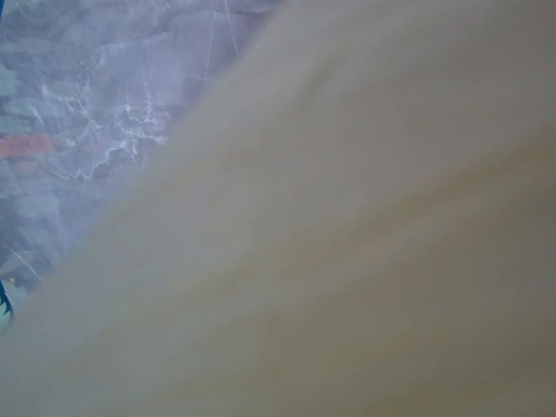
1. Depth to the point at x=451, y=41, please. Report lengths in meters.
0.070 m.
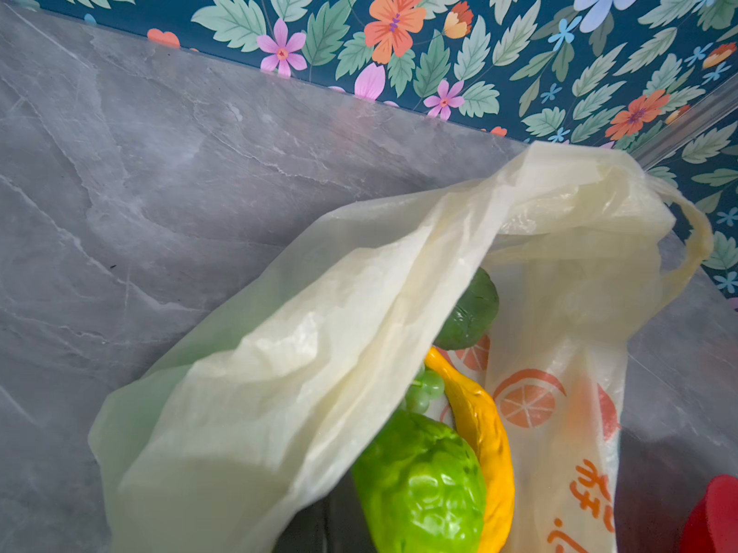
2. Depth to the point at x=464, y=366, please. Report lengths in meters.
0.262 m.
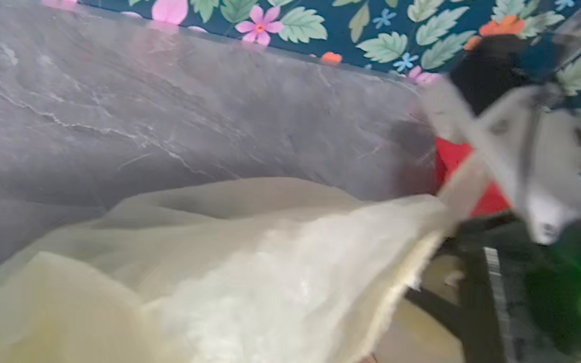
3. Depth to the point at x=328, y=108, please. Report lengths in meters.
0.611 m.
